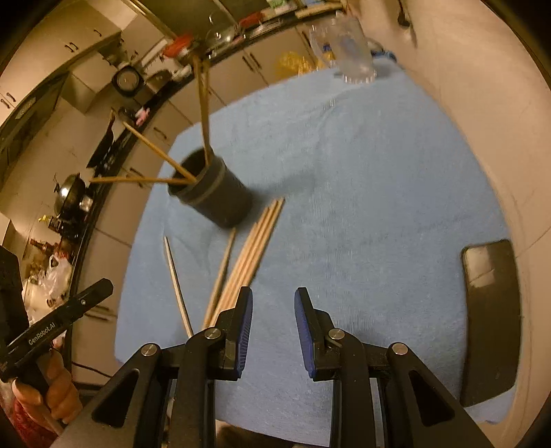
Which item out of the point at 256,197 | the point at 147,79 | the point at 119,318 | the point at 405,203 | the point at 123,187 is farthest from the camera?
the point at 147,79

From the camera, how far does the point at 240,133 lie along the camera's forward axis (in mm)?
418

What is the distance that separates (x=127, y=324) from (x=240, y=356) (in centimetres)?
43.4

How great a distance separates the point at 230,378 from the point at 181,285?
0.918ft

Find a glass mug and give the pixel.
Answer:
(351, 52)

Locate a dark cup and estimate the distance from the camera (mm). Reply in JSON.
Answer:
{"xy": [220, 196], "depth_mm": 259}

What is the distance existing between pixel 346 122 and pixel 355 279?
0.248 metres

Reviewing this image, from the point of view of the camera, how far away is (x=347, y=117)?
0.293m

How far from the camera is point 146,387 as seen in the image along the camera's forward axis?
4.6cm

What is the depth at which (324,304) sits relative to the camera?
0.203m

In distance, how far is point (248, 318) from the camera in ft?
0.334

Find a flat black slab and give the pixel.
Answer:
[489, 310]

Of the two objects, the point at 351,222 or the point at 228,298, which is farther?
the point at 228,298

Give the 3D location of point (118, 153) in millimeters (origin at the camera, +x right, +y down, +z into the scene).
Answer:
(-1039, -575, 1069)

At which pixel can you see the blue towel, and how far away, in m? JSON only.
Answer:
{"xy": [362, 207], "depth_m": 0.225}

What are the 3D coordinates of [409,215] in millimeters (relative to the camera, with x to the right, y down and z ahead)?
(150, -24, 193)

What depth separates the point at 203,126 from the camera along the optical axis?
0.202 meters

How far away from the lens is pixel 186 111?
4.518 ft

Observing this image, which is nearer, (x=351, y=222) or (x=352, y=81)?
(x=351, y=222)

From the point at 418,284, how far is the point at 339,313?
0.085m

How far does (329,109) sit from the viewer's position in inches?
12.60
